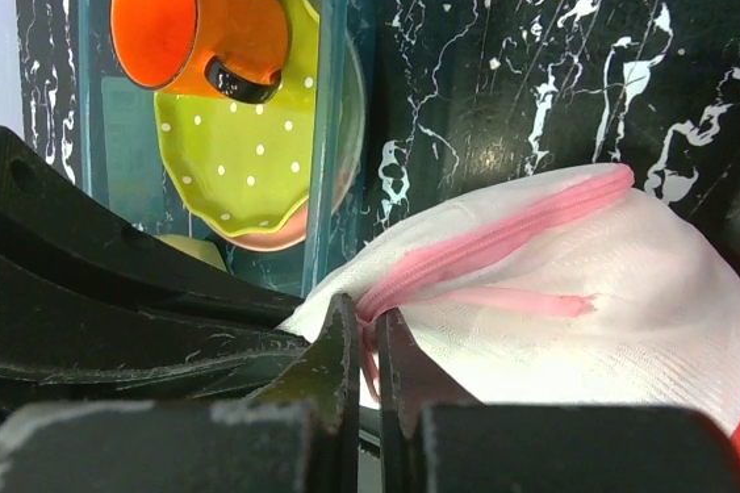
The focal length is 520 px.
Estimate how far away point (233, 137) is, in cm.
41.0
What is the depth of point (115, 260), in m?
0.125
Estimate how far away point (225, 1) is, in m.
0.310
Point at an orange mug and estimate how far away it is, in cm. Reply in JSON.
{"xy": [199, 29], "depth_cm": 29.5}
